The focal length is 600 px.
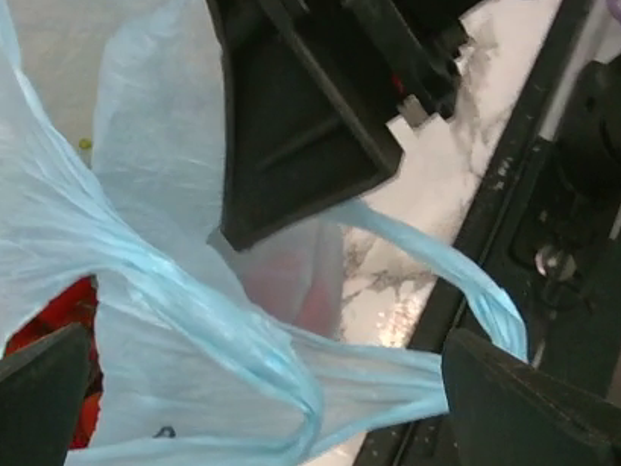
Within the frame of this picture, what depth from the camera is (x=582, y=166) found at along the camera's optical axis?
45.5cm

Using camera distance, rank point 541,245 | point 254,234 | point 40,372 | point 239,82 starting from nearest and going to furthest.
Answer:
point 40,372 → point 239,82 → point 254,234 → point 541,245

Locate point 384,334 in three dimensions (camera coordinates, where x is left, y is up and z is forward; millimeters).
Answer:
(-53, -73, 428)

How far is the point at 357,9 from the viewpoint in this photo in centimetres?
17.0

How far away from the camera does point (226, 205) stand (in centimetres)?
22.1

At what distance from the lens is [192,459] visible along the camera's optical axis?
194 millimetres

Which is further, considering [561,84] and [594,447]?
[561,84]

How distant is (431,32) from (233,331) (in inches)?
4.23

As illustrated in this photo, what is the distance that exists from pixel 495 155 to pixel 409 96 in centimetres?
32.2

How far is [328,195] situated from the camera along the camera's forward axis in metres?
0.20

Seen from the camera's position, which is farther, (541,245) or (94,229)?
(541,245)

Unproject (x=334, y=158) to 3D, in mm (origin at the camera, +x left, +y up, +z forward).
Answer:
(-8, 24, 197)

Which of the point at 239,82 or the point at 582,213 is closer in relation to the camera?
the point at 239,82

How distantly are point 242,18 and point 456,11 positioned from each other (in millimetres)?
63

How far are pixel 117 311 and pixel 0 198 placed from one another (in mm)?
58

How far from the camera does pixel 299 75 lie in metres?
0.19

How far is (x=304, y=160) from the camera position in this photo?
0.662 feet

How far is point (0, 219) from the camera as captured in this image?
0.20 metres

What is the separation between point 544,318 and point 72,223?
372 millimetres

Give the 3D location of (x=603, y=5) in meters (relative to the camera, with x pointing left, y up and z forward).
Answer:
(-0.265, 0.206, 0.557)

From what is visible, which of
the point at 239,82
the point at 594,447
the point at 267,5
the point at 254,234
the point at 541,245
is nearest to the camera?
the point at 594,447

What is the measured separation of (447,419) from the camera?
417mm

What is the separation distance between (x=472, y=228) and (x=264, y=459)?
0.32 metres
